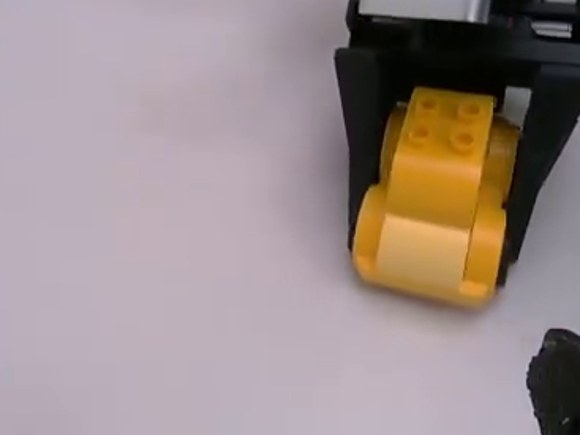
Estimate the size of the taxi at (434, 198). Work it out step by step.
True size ≈ 8.4 cm
Opposite edges: (420, 297), (451, 90)
Size in pixels = √((451 - 420)² + (297 - 90)²) = 209 px
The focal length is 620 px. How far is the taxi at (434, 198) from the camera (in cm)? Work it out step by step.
Distance = focal length · true size / size in pixels = 620 · 8.4 / 209 = 24.9 cm
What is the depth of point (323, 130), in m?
0.330
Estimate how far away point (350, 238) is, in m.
0.271
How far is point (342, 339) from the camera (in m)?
0.250
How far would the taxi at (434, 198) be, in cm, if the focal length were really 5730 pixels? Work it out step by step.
Distance = focal length · true size / size in pixels = 5730 · 8.4 / 209 = 230.3 cm
